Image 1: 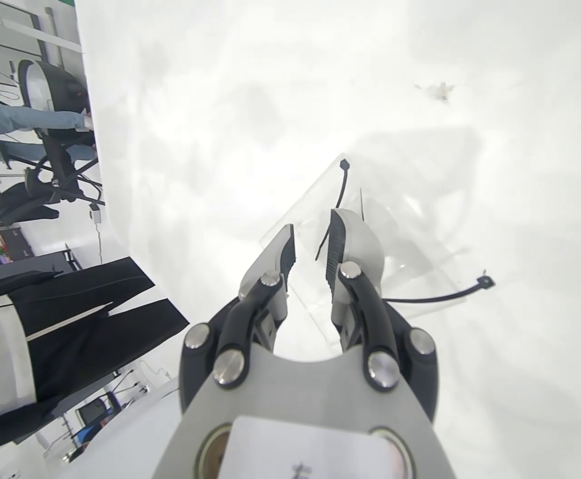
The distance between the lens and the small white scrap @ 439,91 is 4.5 inches.
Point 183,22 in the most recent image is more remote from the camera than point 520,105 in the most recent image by 3.9 inches.
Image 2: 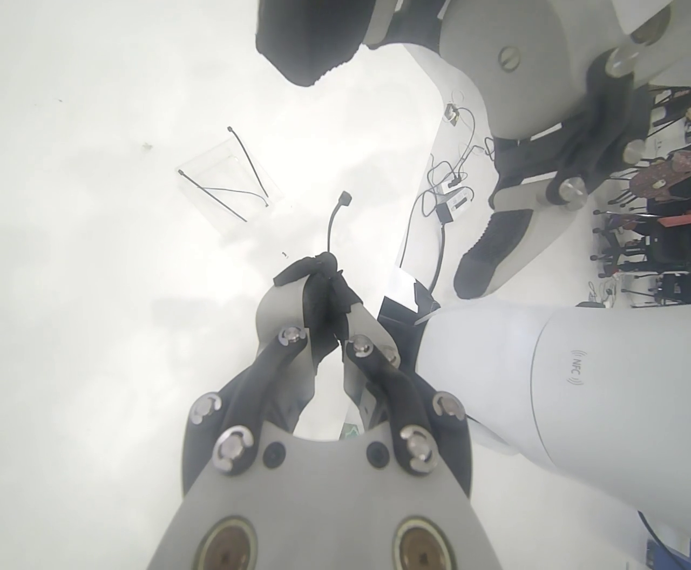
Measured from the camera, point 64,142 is 10.3 inches away.
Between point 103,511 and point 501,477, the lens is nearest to point 103,511.
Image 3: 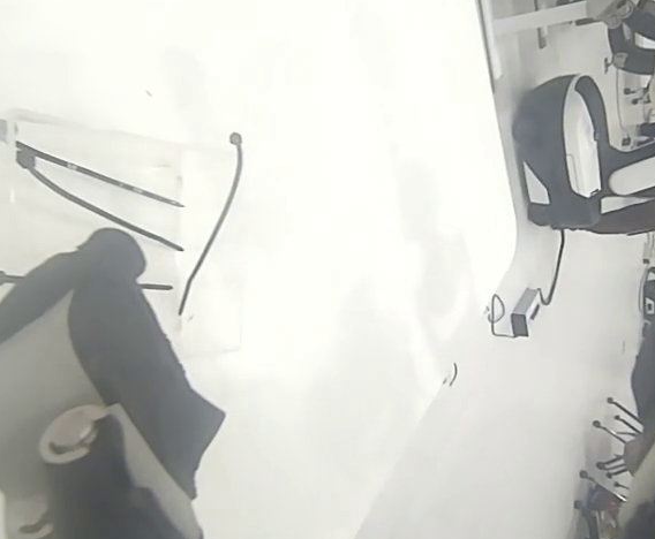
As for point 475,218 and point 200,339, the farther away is point 475,218.
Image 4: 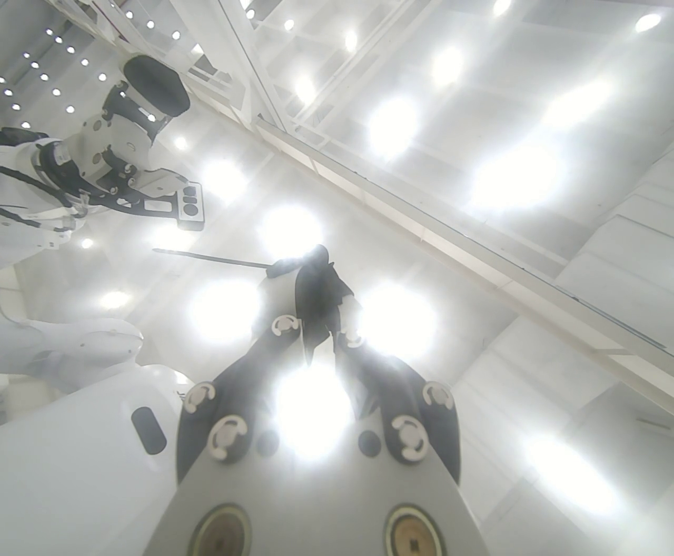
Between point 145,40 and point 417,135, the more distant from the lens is point 145,40.
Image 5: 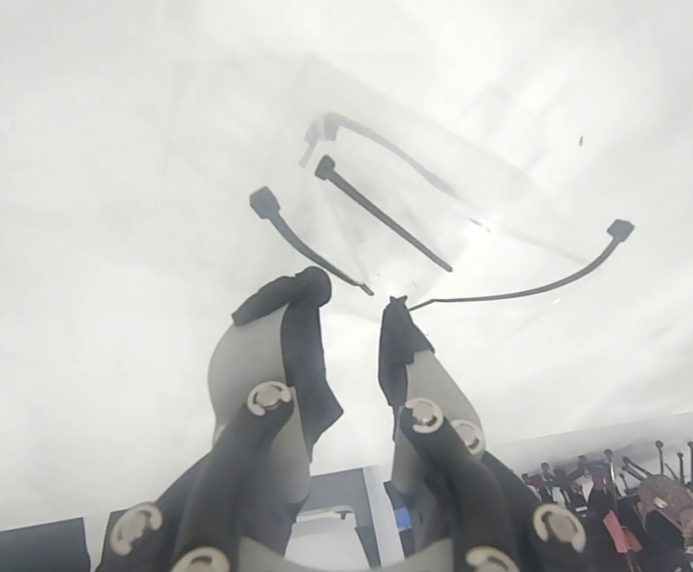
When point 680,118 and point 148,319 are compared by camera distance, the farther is point 148,319.
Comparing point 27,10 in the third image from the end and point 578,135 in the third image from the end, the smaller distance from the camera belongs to point 27,10 in the third image from the end.
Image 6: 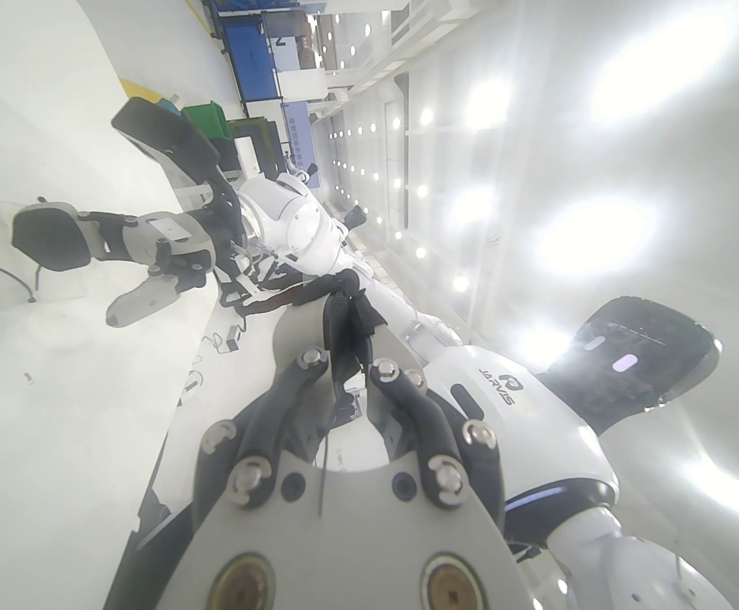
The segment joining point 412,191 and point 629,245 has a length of 183.3 inches.
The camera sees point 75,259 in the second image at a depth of 10.3 inches.
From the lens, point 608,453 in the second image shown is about 8.8 inches away.
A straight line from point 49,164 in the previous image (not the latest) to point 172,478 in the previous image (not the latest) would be 11.1 inches long.
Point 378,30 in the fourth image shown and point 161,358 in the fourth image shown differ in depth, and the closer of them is point 378,30 in the fourth image shown.
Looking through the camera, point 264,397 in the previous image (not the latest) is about 3.4 inches away.
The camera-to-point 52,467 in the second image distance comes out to 9.8 inches.
